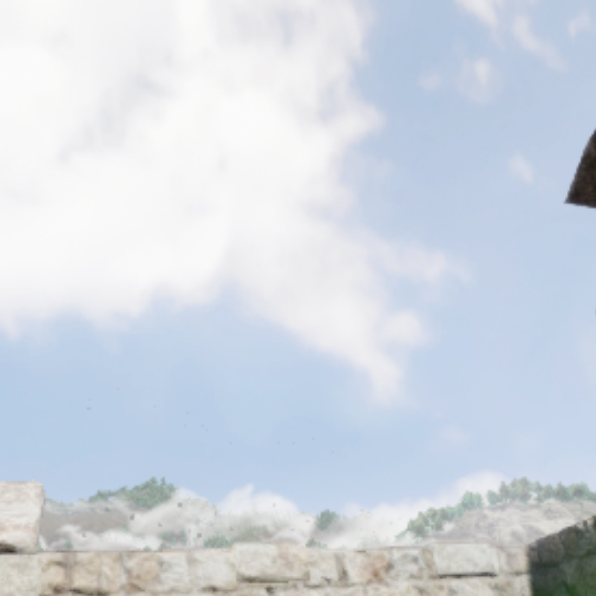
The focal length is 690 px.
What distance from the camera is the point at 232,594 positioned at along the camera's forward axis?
6.12 meters

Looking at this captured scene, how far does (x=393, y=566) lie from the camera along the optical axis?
6.76m

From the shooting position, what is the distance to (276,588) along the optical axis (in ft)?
20.6

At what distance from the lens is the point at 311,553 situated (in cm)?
657

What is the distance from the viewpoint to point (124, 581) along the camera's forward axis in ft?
19.4

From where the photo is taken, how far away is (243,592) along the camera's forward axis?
20.2 ft

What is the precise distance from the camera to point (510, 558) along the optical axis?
7.28 metres

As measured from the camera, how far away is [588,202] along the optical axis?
85.2 inches

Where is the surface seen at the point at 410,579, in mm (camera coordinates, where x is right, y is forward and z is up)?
(1147, 6743, -2929)

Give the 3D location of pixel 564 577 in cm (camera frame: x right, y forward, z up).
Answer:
(286, 673, -300)

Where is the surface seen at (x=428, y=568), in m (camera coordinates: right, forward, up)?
(1.36, 6.87, -2.87)

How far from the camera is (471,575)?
6979 mm
